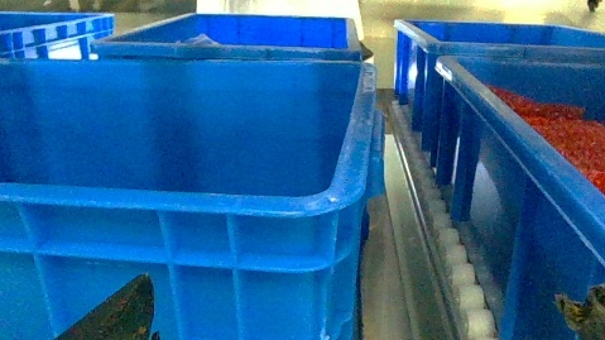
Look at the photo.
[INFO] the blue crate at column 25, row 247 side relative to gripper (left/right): Left
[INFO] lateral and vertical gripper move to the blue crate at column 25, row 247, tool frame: 13.3cm to the left, 6.5cm down
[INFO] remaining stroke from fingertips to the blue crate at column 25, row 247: 9.1cm
